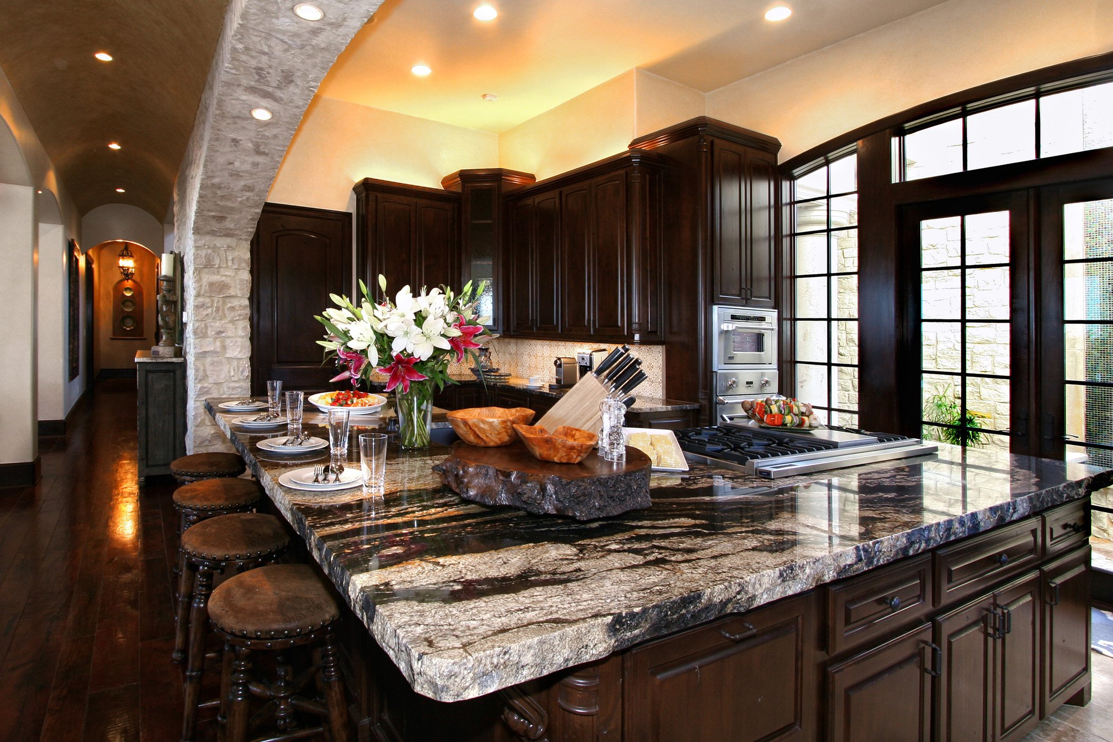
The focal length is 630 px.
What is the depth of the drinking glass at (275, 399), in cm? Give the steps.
Edge pixels: (274, 380), (274, 419)
Real size ≈ 17.7 cm
Size in the image = 419 − 380 = 39 px
Depth = focal length × real size / size in the image = 630 × 17.7 / 39 = 285.9 cm
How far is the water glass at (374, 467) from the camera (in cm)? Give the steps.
Edge pixels: (372, 432), (372, 494)
Real size ≈ 15.6 cm
Size in the image = 494 − 432 = 62 px
Depth = focal length × real size / size in the image = 630 × 15.6 / 62 = 158.5 cm
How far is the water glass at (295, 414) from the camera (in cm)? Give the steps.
Edge pixels: (294, 390), (294, 445)
Real size ≈ 19.4 cm
Size in the image = 445 − 390 = 55 px
Depth = focal length × real size / size in the image = 630 × 19.4 / 55 = 222.2 cm
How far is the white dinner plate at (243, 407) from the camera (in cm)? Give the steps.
Edge pixels: (218, 407), (267, 405)
Real size ≈ 25.2 cm
Size in the image = √((267 − 218)² + (407 − 405)²) = 49 px
Depth = focal length × real size / size in the image = 630 × 25.2 / 49 = 324.0 cm
